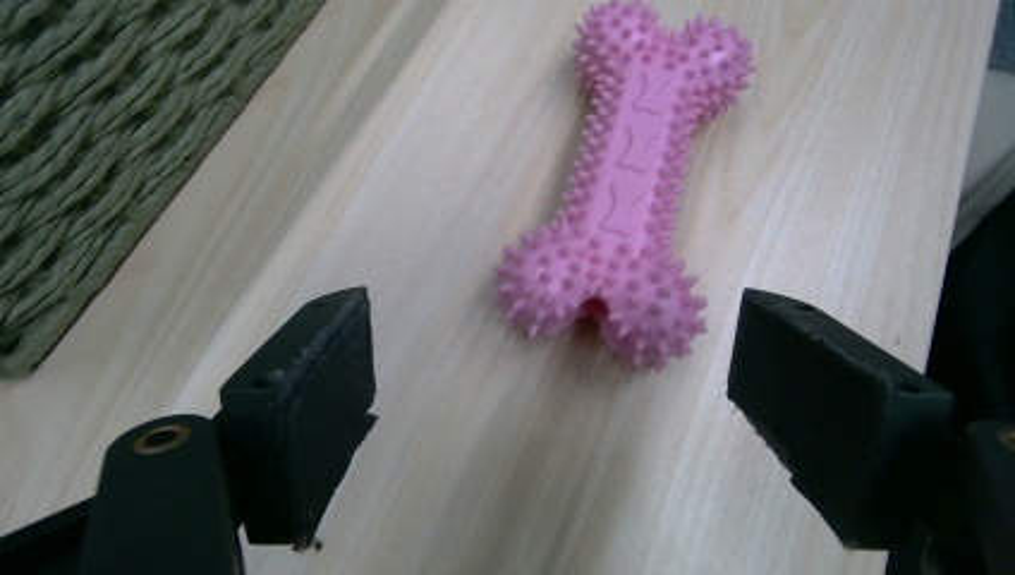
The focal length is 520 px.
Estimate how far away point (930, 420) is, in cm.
6.4
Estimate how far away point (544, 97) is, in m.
0.187
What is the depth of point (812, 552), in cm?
14.0
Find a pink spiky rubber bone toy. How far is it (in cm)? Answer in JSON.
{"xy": [594, 267], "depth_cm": 13.7}
